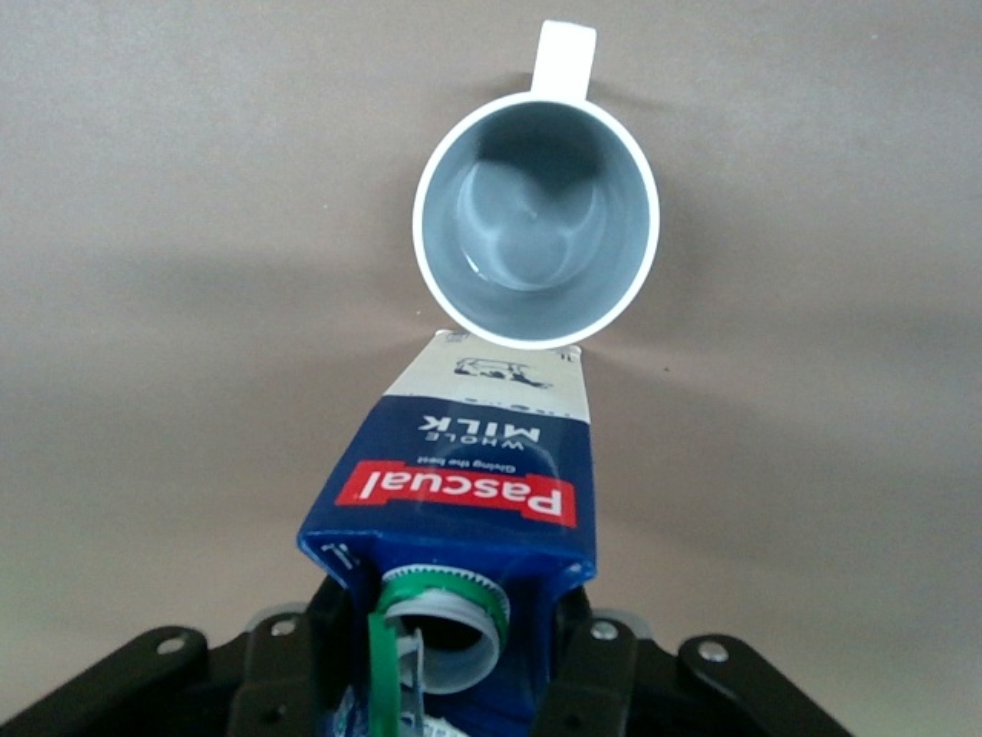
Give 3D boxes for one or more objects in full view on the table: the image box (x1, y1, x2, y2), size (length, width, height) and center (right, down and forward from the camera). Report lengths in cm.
1. white mug: [413, 21, 660, 349], [9.3, 8.0, 9.6], [1.4, -6.5, 23.8] cm

